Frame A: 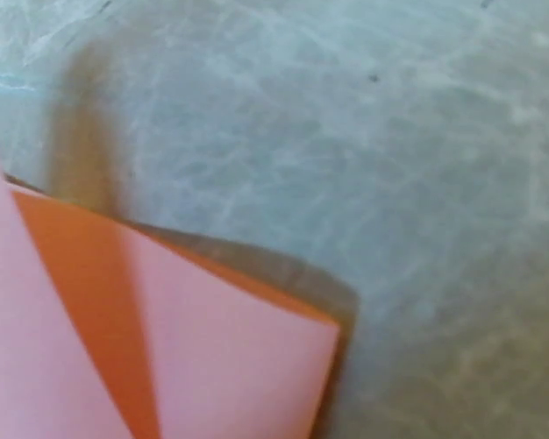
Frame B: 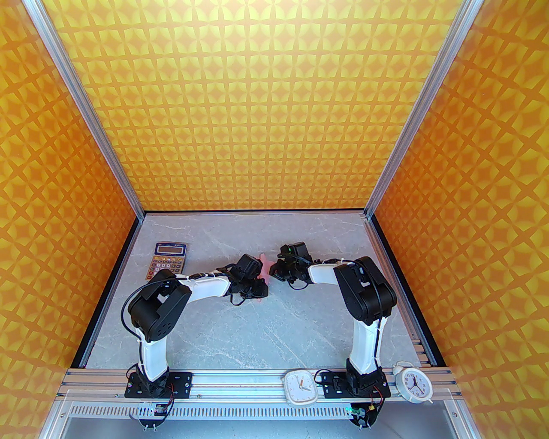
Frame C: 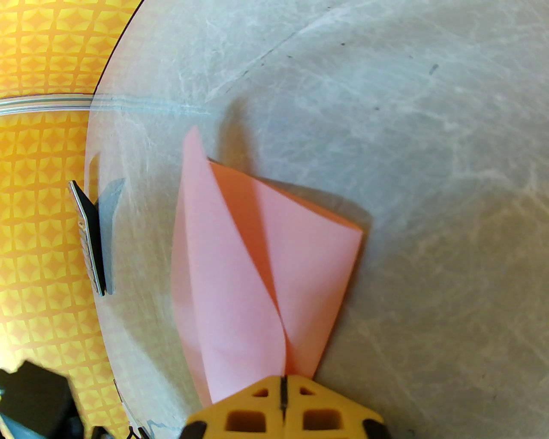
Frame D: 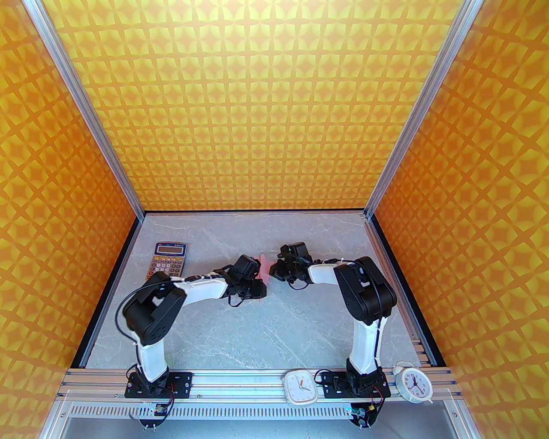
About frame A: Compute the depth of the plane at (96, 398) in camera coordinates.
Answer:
93 millimetres.
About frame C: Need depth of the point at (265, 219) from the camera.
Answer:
About 91 millimetres from the camera.
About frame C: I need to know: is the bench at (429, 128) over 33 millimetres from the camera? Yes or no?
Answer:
Yes.
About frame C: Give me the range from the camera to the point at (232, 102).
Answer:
Its depth is about 103 millimetres.
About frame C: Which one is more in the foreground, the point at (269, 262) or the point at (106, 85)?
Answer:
Closer: the point at (269, 262)
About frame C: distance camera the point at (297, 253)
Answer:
Around 83 millimetres.
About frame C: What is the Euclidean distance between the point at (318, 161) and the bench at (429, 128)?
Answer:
Around 32 millimetres.
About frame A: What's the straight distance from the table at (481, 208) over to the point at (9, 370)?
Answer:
I'd say 97 millimetres.
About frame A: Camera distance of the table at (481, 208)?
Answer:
62 millimetres.
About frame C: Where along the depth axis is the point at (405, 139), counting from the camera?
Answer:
Approximately 58 millimetres.
